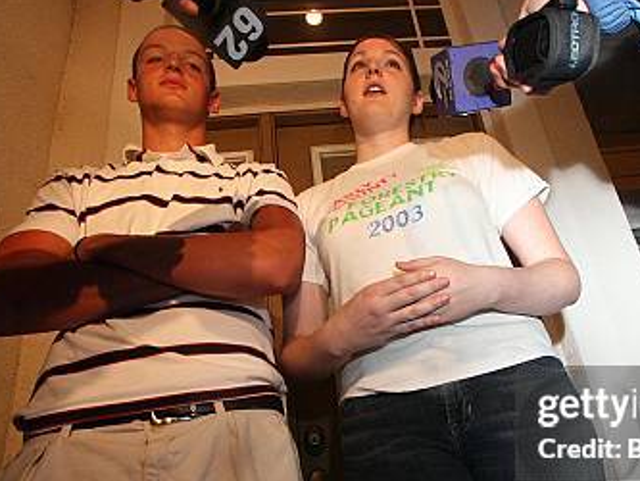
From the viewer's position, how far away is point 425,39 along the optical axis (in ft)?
6.96

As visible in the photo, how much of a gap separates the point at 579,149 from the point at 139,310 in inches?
52.3

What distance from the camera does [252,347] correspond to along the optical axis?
2.99 ft

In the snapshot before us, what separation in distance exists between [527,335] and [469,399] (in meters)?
0.16

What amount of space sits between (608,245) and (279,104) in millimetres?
1169

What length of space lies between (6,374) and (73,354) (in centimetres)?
55

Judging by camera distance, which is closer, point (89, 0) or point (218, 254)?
point (218, 254)

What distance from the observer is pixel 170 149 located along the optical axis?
1.27 metres

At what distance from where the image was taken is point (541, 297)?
35.9 inches

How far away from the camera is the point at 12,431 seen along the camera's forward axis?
49.8 inches

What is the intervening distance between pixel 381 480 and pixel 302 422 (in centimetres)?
59

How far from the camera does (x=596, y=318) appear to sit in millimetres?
1291

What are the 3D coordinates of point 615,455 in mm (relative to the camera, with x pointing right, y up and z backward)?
(701, -508, -1148)

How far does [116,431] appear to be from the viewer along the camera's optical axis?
32.0 inches

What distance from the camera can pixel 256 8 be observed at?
3.48 feet

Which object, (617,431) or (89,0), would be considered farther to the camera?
(89,0)

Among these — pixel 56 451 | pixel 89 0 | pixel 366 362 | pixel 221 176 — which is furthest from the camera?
pixel 89 0

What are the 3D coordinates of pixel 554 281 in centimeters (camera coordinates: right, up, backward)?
(43, -7, -93)

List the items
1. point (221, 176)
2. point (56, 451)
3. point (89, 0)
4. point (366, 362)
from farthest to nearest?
point (89, 0)
point (221, 176)
point (366, 362)
point (56, 451)

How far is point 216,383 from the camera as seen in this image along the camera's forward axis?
839 mm

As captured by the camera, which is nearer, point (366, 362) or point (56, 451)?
point (56, 451)

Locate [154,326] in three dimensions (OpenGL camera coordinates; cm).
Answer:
(-25, -14, -90)

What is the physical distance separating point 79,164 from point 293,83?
0.70 m
